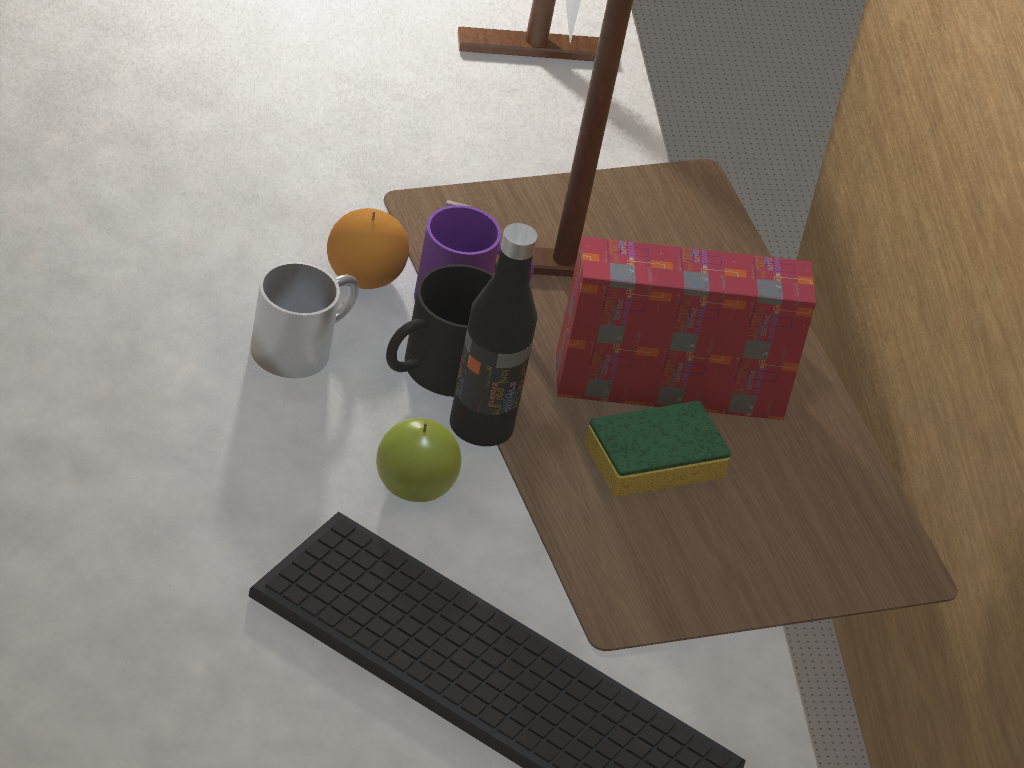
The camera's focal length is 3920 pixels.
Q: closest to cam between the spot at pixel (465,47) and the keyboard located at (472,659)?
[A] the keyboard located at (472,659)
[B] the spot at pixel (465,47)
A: A
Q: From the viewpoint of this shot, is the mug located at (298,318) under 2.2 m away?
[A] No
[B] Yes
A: A
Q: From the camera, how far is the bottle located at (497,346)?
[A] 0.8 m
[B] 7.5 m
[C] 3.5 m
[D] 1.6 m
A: C
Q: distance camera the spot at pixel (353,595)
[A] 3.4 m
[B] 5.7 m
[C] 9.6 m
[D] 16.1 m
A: A
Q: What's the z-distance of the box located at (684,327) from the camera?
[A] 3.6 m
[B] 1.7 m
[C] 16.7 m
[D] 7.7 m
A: A
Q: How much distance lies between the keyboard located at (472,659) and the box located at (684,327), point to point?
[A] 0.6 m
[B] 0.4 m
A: B
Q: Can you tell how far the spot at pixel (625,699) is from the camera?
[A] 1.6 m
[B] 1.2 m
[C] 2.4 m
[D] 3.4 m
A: D
